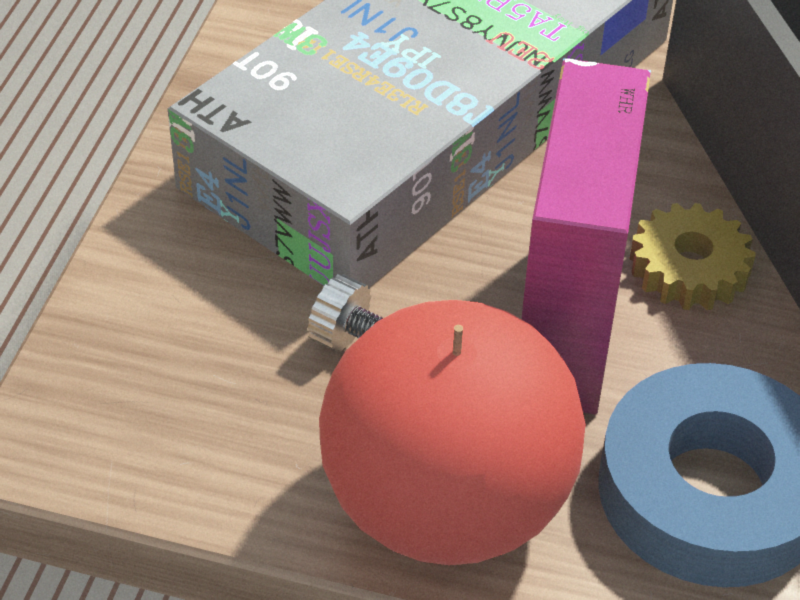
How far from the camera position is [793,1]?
25.11 inches

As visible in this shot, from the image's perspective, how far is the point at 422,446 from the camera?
0.461 metres

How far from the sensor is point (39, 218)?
177.6 centimetres

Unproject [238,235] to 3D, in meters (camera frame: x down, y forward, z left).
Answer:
(-0.023, 0.599, 0.056)

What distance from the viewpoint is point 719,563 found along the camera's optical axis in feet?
1.630

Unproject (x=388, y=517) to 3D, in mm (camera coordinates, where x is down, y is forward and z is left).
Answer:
(60, 472, 3)

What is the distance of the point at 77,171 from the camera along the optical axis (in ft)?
5.982

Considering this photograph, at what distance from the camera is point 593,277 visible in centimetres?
50.1

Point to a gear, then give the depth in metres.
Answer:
(686, 273), 0.577 metres

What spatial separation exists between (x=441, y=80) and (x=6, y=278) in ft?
3.923

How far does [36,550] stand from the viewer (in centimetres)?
53.5

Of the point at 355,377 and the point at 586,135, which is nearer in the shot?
the point at 355,377

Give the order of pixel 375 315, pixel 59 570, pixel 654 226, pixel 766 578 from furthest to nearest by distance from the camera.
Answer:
pixel 59 570
pixel 654 226
pixel 375 315
pixel 766 578

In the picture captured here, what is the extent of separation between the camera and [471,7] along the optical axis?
0.623m

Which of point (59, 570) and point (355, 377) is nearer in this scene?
point (355, 377)

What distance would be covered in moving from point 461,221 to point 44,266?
1.188 m

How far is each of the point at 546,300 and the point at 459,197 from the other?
98 mm

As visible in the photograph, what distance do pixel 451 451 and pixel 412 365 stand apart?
27 mm
